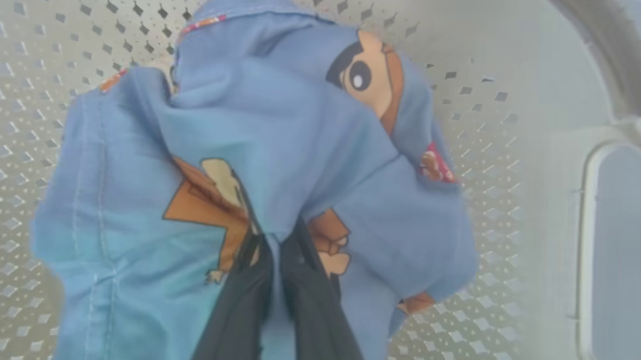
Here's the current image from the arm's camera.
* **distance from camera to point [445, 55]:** 16.2 centimeters
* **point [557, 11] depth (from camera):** 12.2 centimeters
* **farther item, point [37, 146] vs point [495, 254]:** Point [495, 254]
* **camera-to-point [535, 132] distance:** 16.1 centimeters
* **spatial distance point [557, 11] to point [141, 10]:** 17.3 centimeters
